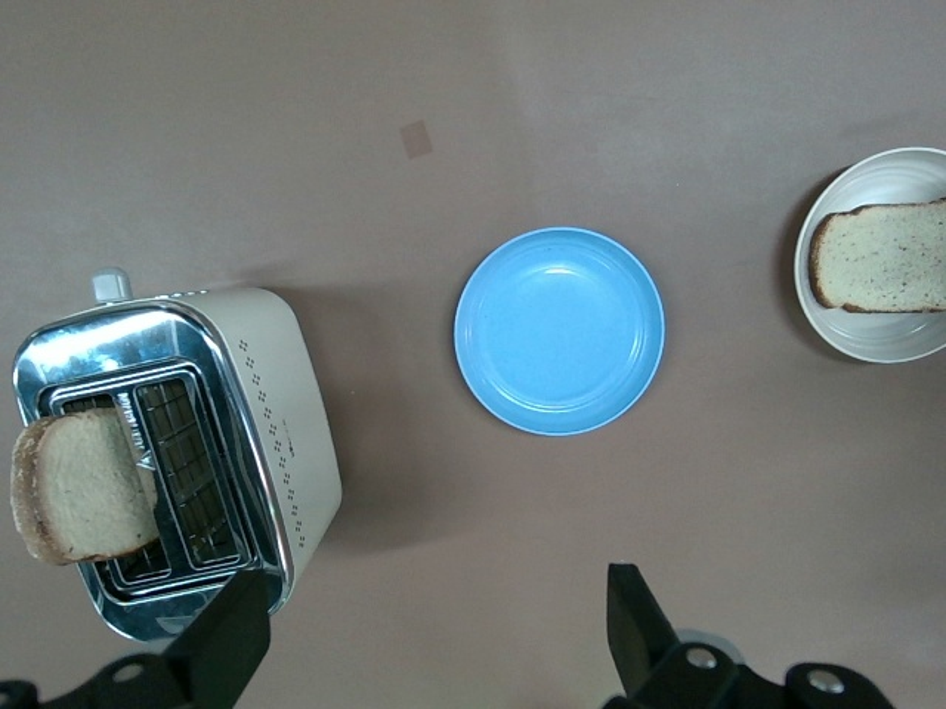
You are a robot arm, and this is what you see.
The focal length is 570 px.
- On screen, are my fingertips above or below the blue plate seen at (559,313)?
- below
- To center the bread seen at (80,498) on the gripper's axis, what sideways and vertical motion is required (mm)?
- 249 mm left / 46 mm down
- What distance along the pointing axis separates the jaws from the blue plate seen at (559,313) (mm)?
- 397 mm
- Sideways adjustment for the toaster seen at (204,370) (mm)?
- 175 mm left
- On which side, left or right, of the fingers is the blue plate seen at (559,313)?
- right
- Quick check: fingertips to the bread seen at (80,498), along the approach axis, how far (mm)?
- 202 mm
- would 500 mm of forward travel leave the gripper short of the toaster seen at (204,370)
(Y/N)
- N
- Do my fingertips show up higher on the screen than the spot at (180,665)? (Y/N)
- Y
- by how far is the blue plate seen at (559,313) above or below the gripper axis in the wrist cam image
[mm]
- 73 mm up
